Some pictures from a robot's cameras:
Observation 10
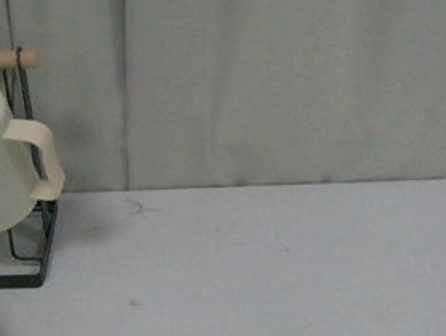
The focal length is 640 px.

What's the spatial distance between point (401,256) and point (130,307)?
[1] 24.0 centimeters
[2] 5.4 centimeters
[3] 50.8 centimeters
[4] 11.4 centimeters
1
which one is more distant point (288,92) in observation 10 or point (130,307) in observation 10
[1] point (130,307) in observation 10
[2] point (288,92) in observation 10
2
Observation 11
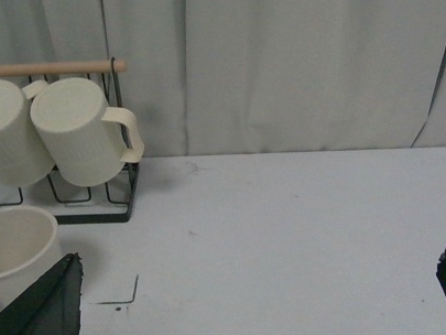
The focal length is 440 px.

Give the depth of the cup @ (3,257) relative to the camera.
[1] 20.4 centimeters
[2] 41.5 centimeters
2
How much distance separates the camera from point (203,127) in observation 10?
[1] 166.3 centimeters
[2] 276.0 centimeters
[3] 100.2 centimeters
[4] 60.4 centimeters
4
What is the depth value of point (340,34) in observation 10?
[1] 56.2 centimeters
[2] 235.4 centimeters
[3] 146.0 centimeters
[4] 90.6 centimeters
1
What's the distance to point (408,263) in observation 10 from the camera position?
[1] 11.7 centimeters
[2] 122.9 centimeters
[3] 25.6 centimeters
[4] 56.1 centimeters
4
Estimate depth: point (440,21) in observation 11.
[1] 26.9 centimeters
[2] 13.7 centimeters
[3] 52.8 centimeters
3
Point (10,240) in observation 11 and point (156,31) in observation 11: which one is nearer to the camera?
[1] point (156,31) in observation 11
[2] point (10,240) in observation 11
2
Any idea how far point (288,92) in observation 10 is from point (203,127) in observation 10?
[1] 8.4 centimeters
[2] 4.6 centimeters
1
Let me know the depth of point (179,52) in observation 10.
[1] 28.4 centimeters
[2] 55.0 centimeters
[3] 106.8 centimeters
2
